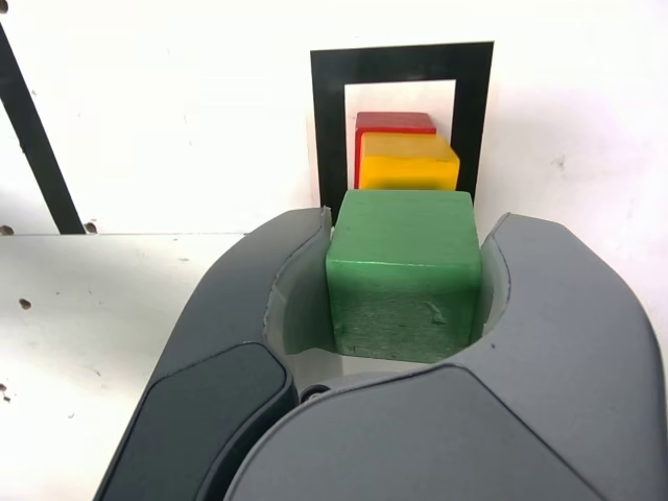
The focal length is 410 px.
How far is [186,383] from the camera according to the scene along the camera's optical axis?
70 mm

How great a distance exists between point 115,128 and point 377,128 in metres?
0.164

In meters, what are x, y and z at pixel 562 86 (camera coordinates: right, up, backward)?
(0.127, 0.090, -0.221)

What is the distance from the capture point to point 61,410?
0.387m

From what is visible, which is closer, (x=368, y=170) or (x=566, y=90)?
(x=368, y=170)

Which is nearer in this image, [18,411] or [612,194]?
[612,194]

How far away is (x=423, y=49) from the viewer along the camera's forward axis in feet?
0.713

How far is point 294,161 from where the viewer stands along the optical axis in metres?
0.252

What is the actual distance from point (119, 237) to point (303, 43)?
183 mm

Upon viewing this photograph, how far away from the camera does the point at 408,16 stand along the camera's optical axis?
210 millimetres

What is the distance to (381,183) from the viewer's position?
16.9 cm

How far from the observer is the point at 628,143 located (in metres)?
0.234

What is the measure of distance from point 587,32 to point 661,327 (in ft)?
0.714

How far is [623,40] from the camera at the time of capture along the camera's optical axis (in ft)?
0.686

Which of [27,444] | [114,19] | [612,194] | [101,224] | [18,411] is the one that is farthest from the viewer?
[27,444]

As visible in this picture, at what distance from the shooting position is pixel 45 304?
1.060 ft

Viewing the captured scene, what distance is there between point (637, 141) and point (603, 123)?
0.078 ft

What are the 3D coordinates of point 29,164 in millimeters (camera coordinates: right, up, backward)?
(-197, 57, -264)

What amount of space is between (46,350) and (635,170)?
18.14 inches

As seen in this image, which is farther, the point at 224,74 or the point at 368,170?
the point at 224,74

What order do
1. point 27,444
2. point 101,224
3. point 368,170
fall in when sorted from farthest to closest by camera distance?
point 27,444 > point 101,224 > point 368,170

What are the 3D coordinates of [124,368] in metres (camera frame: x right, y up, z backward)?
(-0.180, -0.103, -0.353)

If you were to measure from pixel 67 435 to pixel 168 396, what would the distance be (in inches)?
17.49
